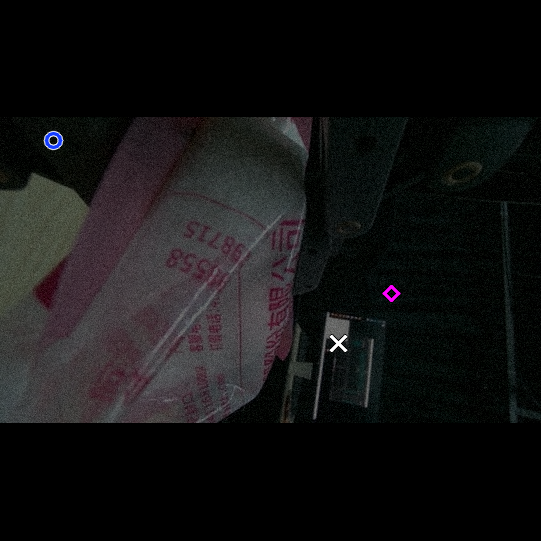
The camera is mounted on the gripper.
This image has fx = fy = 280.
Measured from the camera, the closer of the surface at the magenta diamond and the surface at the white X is the surface at the white X.
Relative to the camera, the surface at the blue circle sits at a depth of 0.05 meters.
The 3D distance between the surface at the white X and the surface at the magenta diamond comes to 0.70 meters.
